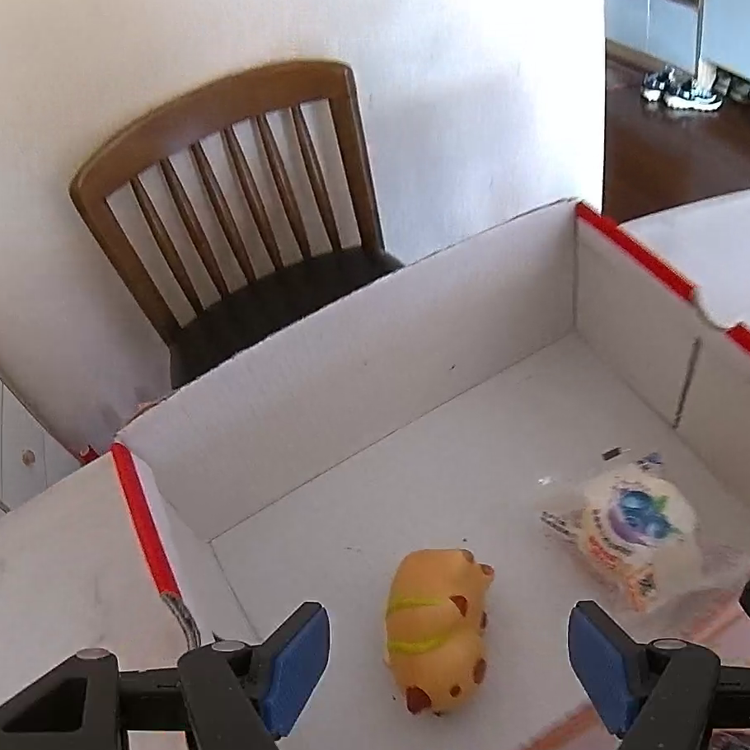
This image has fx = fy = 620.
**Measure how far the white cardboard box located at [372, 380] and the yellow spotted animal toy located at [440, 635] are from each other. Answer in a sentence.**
I'd say 0.15 m.

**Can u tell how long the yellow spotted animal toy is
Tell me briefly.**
close to 0.08 m

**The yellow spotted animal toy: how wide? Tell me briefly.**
The yellow spotted animal toy: about 0.05 m.

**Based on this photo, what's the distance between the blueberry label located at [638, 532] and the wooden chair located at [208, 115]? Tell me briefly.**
Straight line: 0.85 m.

